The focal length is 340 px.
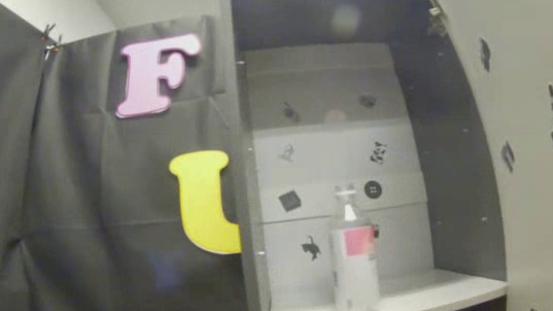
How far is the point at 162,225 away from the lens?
2.890ft

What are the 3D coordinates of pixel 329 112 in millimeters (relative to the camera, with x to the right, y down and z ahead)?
(128, -120, 785)

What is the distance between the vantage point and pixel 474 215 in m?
0.496

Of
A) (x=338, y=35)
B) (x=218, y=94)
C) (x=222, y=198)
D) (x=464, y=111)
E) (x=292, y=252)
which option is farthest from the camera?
(x=218, y=94)

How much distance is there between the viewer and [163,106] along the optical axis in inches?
40.69

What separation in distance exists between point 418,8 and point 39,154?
1231mm

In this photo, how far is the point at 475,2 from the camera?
0.373 m

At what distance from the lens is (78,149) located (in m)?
0.956

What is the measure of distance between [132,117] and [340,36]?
2.343 feet

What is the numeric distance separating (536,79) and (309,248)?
0.567 m

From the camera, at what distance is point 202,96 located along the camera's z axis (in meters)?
1.051

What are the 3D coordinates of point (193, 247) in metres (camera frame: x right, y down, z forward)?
(-0.234, 0.291, 0.857)

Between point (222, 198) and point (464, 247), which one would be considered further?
point (222, 198)

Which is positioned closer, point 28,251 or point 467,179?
point 467,179

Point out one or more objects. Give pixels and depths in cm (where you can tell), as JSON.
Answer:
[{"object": "white shelf", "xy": [395, 309], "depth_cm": 40.3}, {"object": "clear bottle", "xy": [354, 258]}, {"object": "grey cabinet", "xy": [256, 217]}]

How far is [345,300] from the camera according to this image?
0.400 meters

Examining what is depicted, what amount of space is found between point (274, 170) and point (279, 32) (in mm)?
373

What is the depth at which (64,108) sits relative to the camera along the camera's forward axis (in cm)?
101.1
